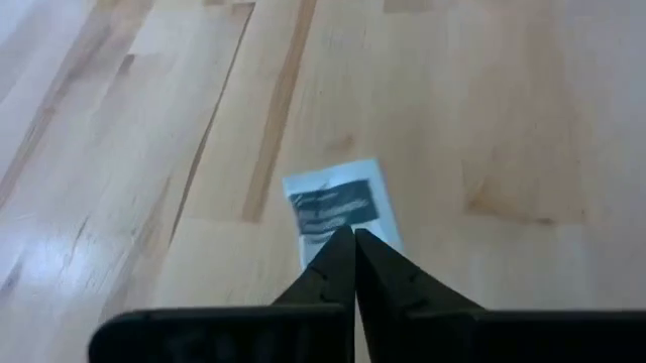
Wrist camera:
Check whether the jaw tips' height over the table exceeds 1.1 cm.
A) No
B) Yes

B

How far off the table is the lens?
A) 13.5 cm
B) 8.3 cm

A

